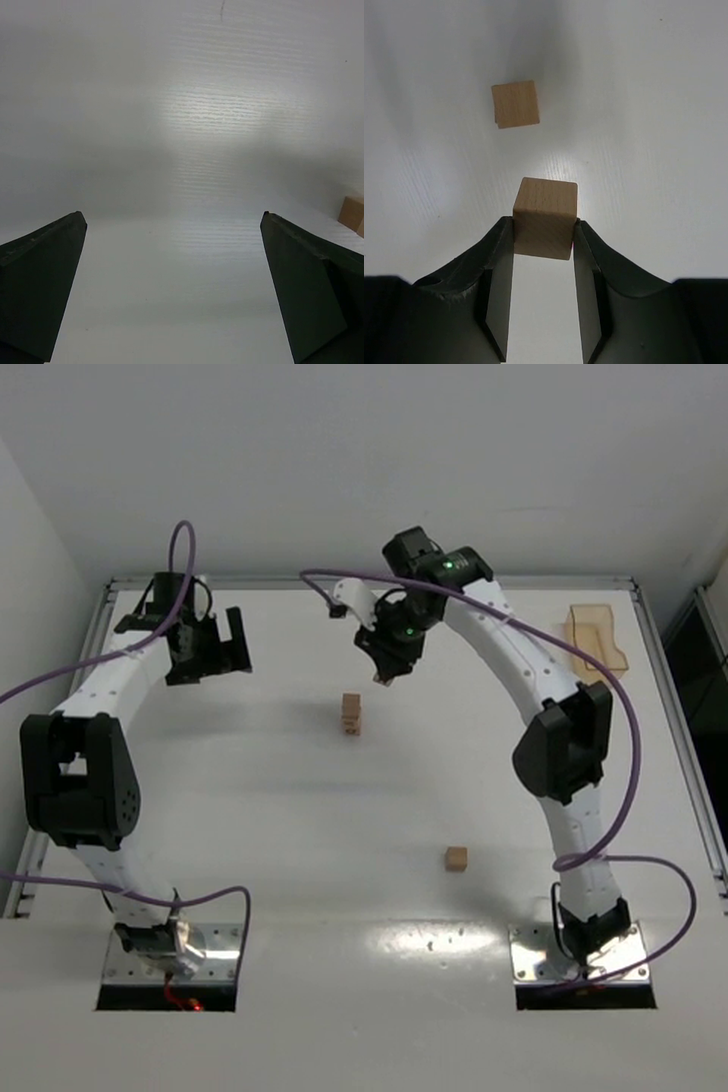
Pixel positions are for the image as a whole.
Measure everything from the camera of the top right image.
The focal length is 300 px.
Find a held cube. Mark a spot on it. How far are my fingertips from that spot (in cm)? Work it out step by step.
Where the fingertips would meet: at (542, 229), depth ≈ 14.9 cm
Held cube: at (546, 205), depth ≈ 14.0 cm
Ahead = object depth − fingertip depth = 14.0 − 14.9 = -0.9 cm
Right of the fingertips ≈ 0.2 cm
Down from the fingertips ≈ -1.3 cm
Distance = √(ahead² + right² + down²) = √((-0.9)² + 0.2² + (-1.3)²) = 1.6 cm
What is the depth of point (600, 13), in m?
0.27
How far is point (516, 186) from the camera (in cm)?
31.7
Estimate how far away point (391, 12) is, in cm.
26.4
